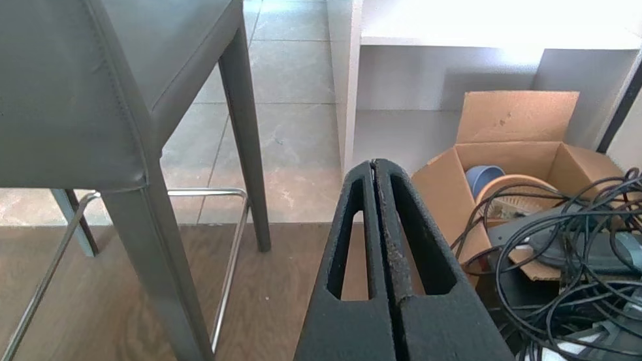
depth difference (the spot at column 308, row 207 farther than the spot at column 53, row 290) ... 191 millimeters.
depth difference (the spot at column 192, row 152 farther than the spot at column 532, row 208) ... 417 millimeters.
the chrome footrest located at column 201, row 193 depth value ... 1100 millimeters.
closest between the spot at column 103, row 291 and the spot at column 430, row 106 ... The spot at column 103, row 291.
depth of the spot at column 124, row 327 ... 832 millimeters.
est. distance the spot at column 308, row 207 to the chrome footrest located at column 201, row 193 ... 281 millimeters.
